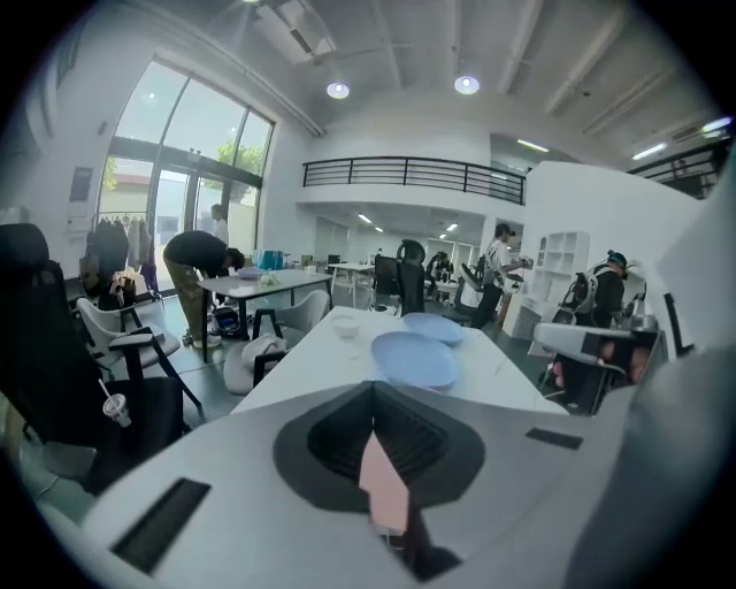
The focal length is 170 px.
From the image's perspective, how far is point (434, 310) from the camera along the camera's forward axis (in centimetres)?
355.6

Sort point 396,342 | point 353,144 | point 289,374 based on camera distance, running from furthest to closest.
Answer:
point 353,144 → point 396,342 → point 289,374

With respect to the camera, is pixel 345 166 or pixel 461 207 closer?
pixel 461 207

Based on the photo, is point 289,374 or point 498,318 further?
point 498,318

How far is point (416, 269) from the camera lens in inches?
42.33

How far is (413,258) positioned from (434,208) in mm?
3421

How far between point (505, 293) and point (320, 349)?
358.4 centimetres

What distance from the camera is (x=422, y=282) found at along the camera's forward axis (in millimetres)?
1077

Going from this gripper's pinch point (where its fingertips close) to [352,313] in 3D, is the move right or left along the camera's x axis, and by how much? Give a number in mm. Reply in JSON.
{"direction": "left", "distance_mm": 79}

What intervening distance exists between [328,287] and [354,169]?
13.359ft

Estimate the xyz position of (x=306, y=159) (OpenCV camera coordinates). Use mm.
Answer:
(-1935, -4295, 4376)

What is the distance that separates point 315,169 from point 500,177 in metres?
5.052

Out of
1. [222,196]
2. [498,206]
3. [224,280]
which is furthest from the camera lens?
[498,206]

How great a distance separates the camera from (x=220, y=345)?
1.434 m

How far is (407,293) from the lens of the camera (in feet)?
4.633

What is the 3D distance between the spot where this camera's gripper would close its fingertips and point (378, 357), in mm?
348

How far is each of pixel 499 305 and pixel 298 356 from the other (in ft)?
12.240

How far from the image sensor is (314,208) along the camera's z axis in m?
5.488

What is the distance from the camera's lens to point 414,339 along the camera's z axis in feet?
1.764

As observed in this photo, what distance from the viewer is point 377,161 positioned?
3896 millimetres

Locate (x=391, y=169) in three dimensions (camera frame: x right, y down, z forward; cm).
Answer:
(57.9, -329.2, 385.3)

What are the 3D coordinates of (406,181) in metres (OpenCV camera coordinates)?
(0.941, -2.929, 3.835)

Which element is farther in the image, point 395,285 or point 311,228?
point 311,228

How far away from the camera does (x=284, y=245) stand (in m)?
4.633

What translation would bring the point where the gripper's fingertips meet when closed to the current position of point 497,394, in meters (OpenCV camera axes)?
(0.310, 0.186, 0.230)

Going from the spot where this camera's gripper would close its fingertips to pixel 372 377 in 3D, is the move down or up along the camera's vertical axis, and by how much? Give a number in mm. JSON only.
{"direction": "down", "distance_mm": 130}

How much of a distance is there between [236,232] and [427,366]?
4.651 metres
